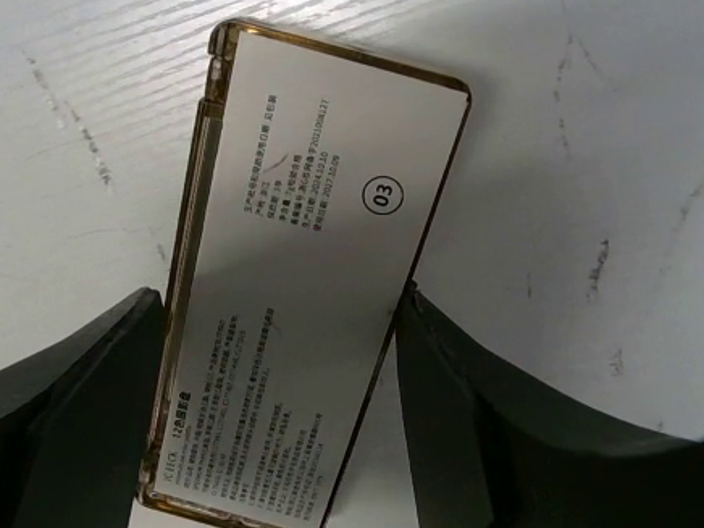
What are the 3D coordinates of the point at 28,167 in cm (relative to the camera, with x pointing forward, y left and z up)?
(15.8, 8.4, 2.5)

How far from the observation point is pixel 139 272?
0.165 meters

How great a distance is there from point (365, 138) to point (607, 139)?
5.6 cm

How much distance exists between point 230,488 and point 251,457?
1.1 cm

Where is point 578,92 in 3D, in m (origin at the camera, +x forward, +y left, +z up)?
(0.140, -0.049, 0.038)

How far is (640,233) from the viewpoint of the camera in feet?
0.490

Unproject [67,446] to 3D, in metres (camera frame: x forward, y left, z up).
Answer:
(0.085, 0.039, -0.025)

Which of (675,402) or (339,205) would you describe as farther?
(675,402)

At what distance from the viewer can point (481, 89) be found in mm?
142

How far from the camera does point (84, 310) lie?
170 mm

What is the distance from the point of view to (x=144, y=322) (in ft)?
0.408

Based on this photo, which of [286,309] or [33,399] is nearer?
[33,399]

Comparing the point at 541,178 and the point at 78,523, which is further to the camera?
the point at 541,178

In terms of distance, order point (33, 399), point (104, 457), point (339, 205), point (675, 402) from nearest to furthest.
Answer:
point (33, 399) → point (104, 457) → point (339, 205) → point (675, 402)

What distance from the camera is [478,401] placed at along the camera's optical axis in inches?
3.38

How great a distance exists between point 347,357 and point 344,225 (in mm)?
31

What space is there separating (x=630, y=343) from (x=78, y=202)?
0.143 metres

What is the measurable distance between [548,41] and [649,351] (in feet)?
0.257

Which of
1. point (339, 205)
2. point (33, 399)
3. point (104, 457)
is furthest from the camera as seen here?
point (339, 205)

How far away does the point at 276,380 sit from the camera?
14.8 centimetres

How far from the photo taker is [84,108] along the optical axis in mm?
151

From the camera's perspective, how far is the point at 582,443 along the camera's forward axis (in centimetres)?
6.7
